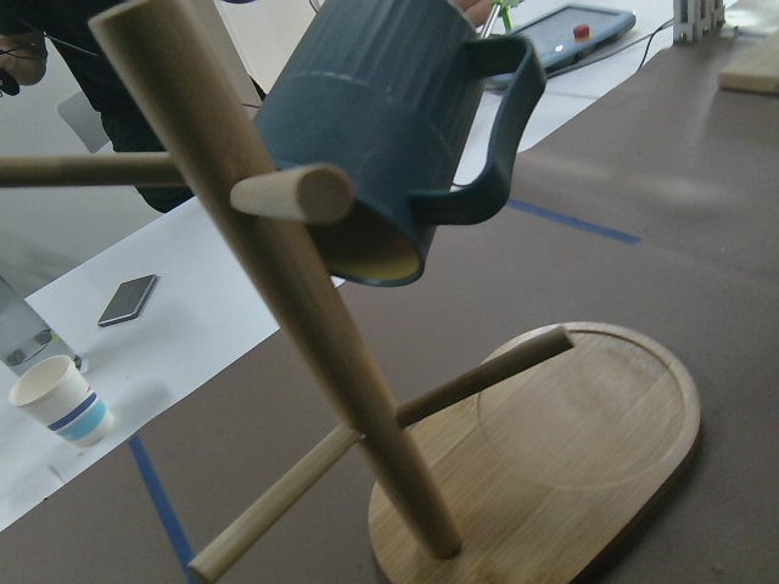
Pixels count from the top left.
1. Please, the length of the cup located at x=52, y=392?
11 centimetres.
2. From where this photo was taken, how far away is the cup located at x=52, y=392?
58 centimetres.
